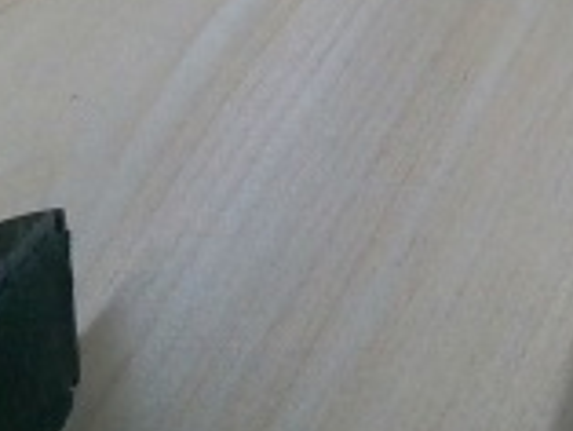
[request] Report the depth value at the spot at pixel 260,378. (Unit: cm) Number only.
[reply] 10.3
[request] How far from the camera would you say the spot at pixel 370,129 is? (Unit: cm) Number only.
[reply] 12.0
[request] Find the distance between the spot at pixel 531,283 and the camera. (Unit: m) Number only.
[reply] 0.108
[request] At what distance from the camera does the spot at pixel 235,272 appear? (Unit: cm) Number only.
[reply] 11.0
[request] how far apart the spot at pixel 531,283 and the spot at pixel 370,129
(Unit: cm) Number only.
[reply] 3.3
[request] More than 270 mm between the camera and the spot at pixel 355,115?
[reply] nope
